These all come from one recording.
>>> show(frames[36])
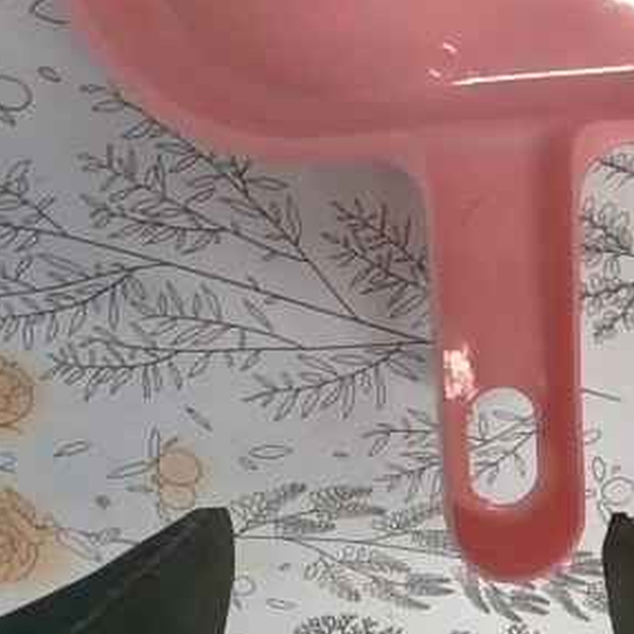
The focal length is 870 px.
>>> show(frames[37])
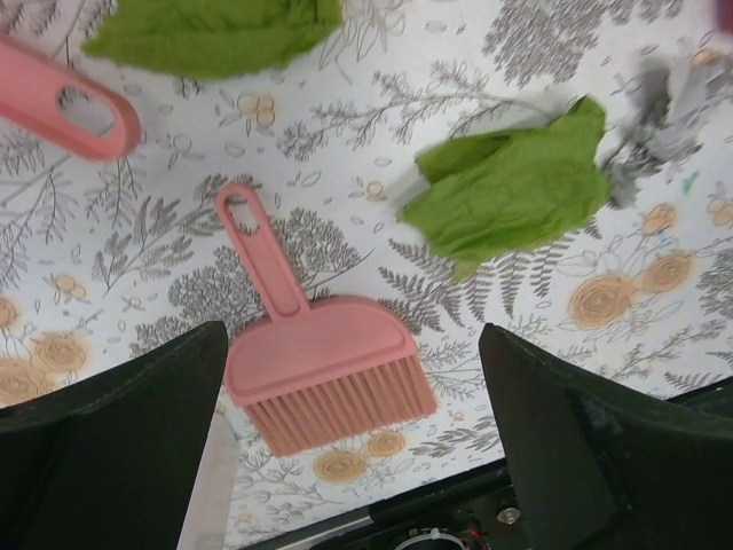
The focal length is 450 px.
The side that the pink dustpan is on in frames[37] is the left.
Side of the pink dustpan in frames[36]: right.
